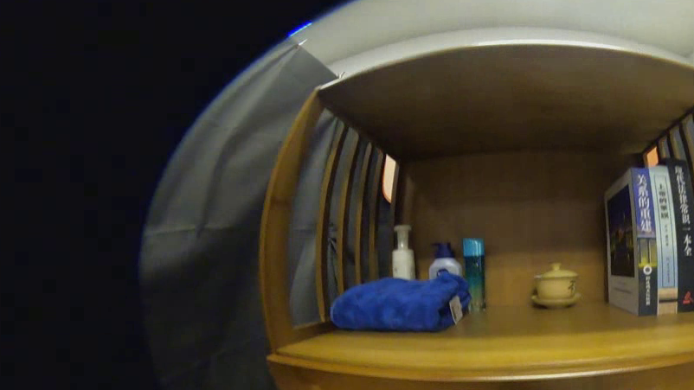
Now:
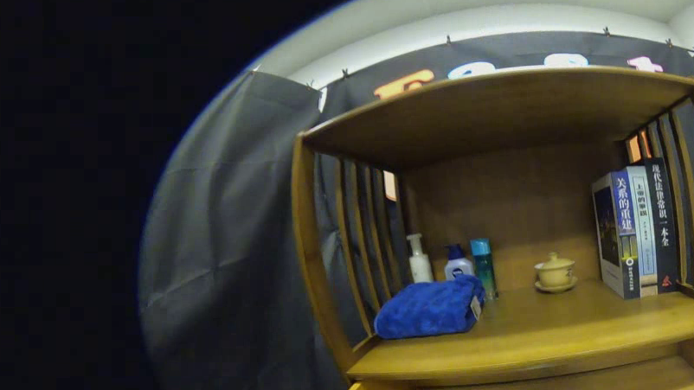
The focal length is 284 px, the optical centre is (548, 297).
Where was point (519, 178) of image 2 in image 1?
[527, 181]
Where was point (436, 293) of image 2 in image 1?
[412, 287]
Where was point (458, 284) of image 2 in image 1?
[439, 281]
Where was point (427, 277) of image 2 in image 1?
[408, 274]
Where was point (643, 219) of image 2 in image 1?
[664, 222]
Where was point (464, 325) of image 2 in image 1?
[436, 322]
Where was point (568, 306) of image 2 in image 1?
[568, 319]
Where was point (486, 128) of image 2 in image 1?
[501, 117]
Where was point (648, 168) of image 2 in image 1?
[671, 168]
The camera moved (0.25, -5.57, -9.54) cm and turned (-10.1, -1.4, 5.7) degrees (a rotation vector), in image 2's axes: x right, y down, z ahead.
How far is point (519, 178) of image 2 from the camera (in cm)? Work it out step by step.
In image 1: (527, 181)
Lens distortion: too large to triangulate
Depth by eye ≈ 59.0 cm
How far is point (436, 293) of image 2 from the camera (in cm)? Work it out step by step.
In image 1: (412, 287)
Lens distortion: too large to triangulate
Depth by eye ≈ 46.8 cm
